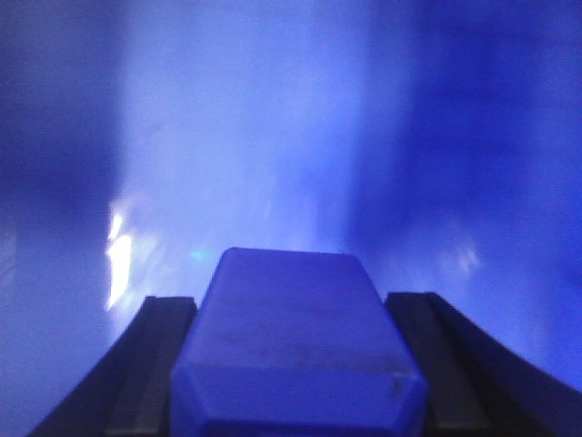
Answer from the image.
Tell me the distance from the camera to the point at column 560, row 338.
Approximately 0.25 meters

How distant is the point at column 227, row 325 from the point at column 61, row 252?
Approximately 0.19 meters

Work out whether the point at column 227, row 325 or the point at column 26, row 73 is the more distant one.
The point at column 26, row 73

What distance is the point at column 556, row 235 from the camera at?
Approximately 0.25 meters

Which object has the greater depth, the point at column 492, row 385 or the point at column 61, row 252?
The point at column 61, row 252

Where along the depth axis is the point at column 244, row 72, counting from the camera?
Approximately 0.24 meters

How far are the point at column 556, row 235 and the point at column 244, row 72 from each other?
Approximately 0.19 meters

